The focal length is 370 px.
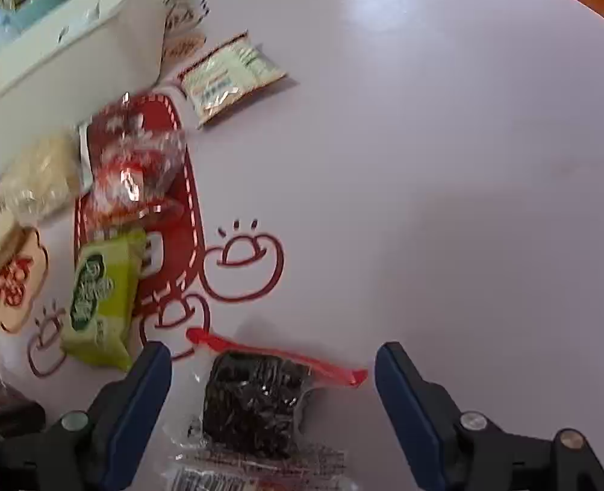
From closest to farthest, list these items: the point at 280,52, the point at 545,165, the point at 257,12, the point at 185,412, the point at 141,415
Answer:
the point at 141,415 → the point at 185,412 → the point at 545,165 → the point at 280,52 → the point at 257,12

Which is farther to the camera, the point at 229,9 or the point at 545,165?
the point at 229,9

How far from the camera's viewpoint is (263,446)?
0.119 meters

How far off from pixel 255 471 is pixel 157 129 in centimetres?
24.1

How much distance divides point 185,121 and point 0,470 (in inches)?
9.73

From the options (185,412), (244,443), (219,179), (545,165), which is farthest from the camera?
(219,179)

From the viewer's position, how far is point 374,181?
186mm

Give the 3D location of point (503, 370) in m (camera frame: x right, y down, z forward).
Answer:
(0.082, 0.050, 0.127)

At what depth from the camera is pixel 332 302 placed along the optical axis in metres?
0.159

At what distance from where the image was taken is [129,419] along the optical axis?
0.075 metres

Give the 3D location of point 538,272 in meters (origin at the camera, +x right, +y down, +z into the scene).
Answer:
(0.108, 0.012, 0.143)

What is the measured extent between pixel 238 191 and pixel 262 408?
0.122 metres

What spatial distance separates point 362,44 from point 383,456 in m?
0.271

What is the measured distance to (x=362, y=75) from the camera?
0.766 feet

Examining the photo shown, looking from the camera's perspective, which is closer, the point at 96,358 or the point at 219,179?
the point at 96,358

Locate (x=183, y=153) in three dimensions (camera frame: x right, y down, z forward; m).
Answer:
(-0.077, -0.061, 0.228)

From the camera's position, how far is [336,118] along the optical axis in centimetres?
21.5

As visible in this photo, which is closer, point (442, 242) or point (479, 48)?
point (442, 242)

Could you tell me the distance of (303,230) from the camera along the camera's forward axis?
181 millimetres

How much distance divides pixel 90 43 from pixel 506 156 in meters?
0.304

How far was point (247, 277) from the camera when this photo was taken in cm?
17.4

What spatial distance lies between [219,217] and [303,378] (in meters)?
0.104

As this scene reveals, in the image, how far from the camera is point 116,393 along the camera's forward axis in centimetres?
8.1
